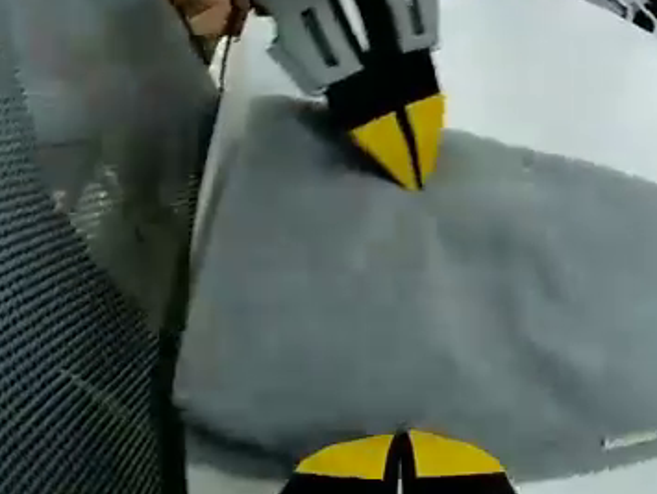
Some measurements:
what is distance of pixel (465,228) to the camera
Roughly is fine. Don't use digits. Seven inches
depth of pixel (274,333)
Roughly is fine. Don't use digits. Six inches
Say the depth of pixel (419,0). Roughly is fine. Don't use digits. Six inches
Could you estimate how far pixel (522,365) is from the camera? Roughly is fine. Don't use digits. Six inches
